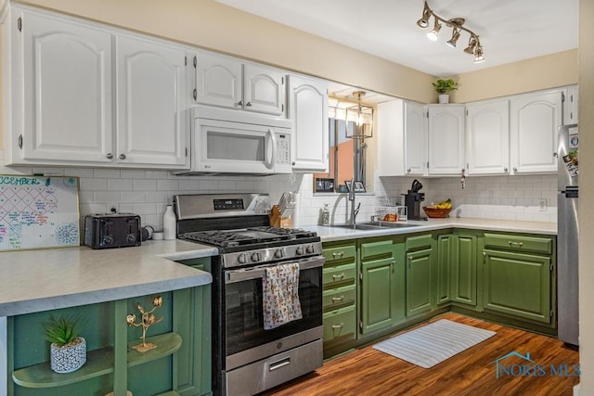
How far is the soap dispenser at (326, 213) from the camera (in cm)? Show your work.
Edge pixels: (326, 203), (326, 225)
Physical span ~ 20.7 cm
Apparent span = 225 - 203 = 22 px
Focal length ~ 410 px
Distance from the camera = focal length * physical span / apparent span = 410 * 20.7 / 22 = 385.8 cm
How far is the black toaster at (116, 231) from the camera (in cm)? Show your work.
Edge pixels: (83, 231), (142, 228)
Physical span ~ 34.7 cm
Apparent span = sqrt((142 - 83)**2 + (231 - 228)**2) = 59 px
Distance from the camera = focal length * physical span / apparent span = 410 * 34.7 / 59 = 241.1 cm
